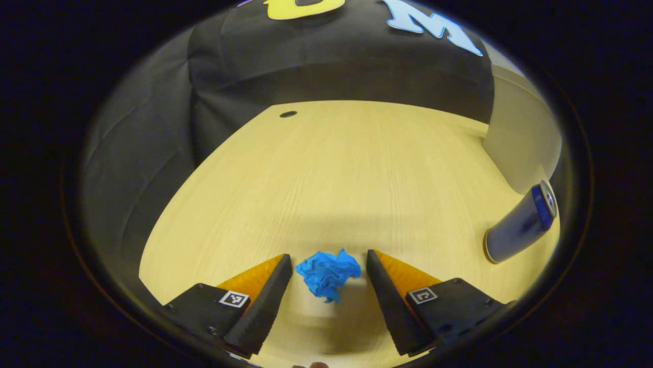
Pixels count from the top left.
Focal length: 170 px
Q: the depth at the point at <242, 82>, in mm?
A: It's roughly 481 millimeters from the lens.
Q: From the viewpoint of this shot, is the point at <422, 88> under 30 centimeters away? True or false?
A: False.
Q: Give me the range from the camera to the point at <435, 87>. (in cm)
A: Looks like 35.1 centimeters.
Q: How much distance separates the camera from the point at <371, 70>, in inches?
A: Looks like 15.1 inches.
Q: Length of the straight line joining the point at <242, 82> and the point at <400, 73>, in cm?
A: Best guess: 60.6 centimeters.
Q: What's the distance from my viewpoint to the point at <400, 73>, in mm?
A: The camera is 358 millimeters from the point at <400, 73>.
